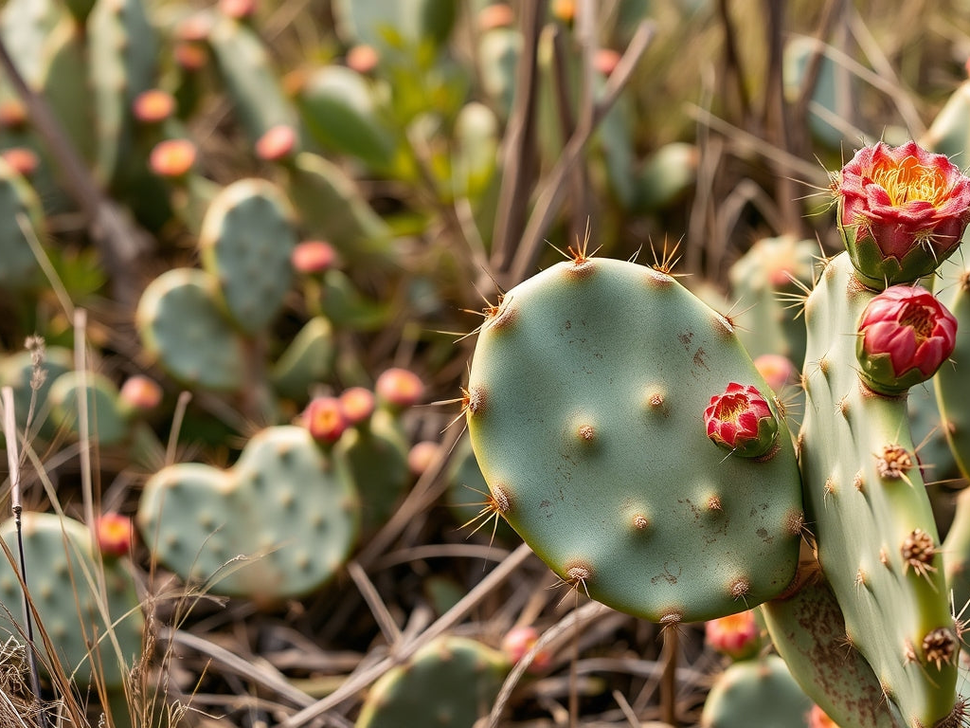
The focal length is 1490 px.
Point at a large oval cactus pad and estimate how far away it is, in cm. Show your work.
Position in the image: (629, 445)
Edge pixels: (523, 283), (742, 609)
Size in the image = √((742 - 523)² + (609 - 283)²) = 393 px
Real size ≈ 18.8 cm
Depth = focal length × real size / size in the image = 1490 × 18.8 / 393 = 71.3 cm
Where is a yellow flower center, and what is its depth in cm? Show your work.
Position in the image: (911, 182)
Edge pixels: (871, 171), (949, 192)
Size in the image = √((949 - 871)² + (192 - 171)²) = 81 px
Real size ≈ 3.6 cm
Depth = focal length × real size / size in the image = 1490 × 3.6 / 81 = 66.2 cm
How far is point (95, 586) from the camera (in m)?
0.919
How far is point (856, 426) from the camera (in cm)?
67.0
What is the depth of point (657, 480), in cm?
71.2
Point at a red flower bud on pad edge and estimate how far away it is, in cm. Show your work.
Position in the image: (902, 211)
Edge pixels: (868, 284), (929, 152)
Size in the image = √((929 - 868)² + (284 - 152)²) = 145 px
Real size ≈ 6.5 cm
Depth = focal length × real size / size in the image = 1490 × 6.5 / 145 = 66.8 cm
